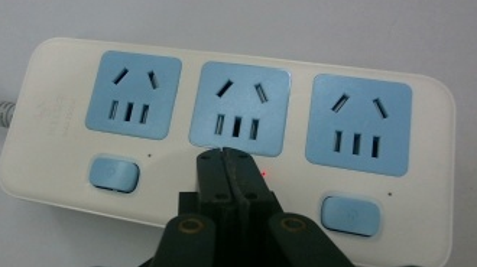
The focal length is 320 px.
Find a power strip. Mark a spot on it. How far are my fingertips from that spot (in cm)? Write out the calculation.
Where the fingertips would meet: at (223, 174), depth ≈ 11.4 cm
Power strip: at (127, 106), depth ≈ 12.3 cm
Forward = object depth - fingertip depth = 12.3 - 11.4 = 0.9 cm
Right of the fingertips ≈ -3.6 cm
Down from the fingertips ≈ -2.6 cm
Total distance = √(forward² + right² + down²) = √(0.9² + (-3.6)² + (-2.6)²) = 4.5 cm
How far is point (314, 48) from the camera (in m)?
0.151
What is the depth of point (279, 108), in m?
0.115
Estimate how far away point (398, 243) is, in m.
0.102
